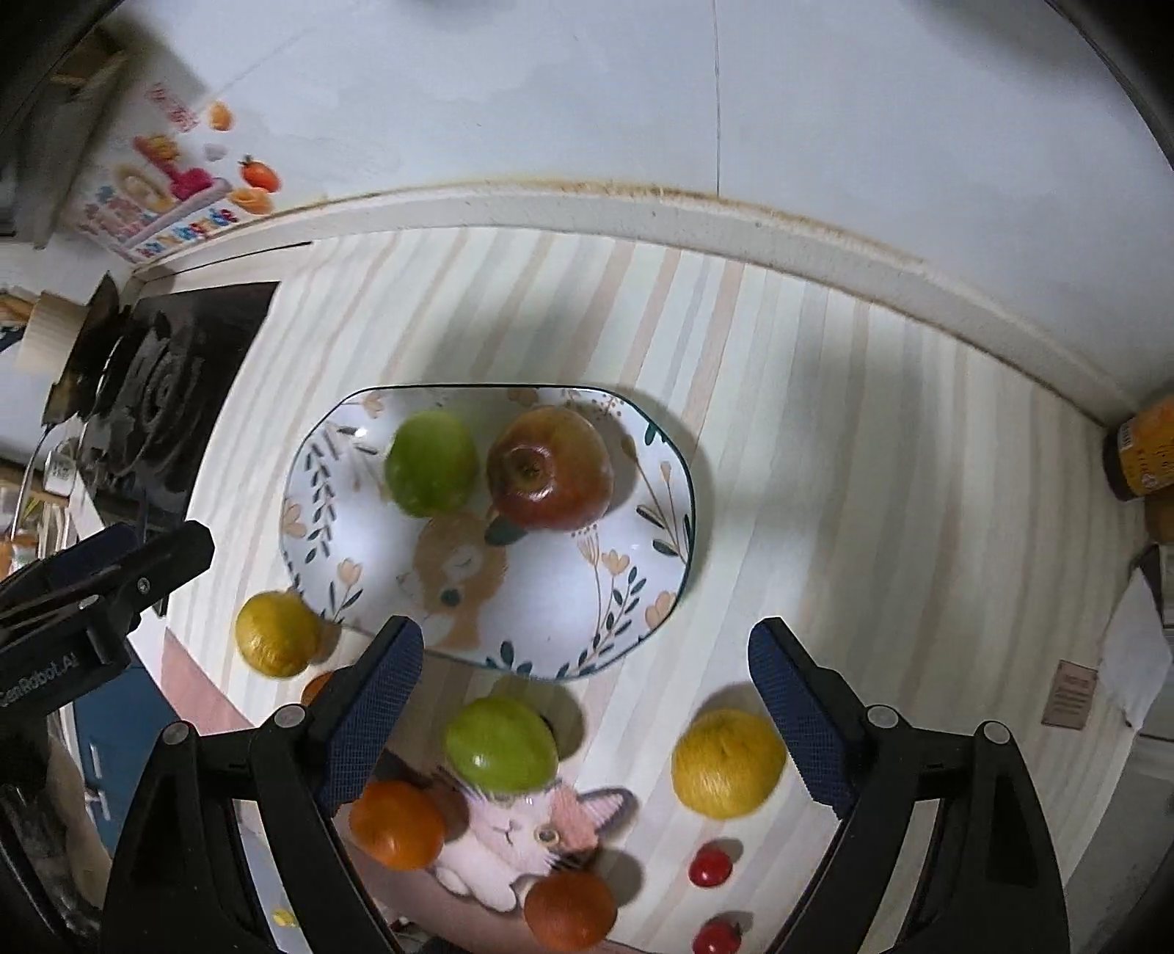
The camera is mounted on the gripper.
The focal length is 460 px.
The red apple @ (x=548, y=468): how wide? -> I'd say 59 mm.
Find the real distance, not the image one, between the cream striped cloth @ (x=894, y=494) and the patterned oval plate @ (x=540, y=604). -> 219 mm or so.
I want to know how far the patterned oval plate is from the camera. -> 246 mm from the camera.
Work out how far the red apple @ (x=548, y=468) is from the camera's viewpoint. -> Maybe 203 mm.
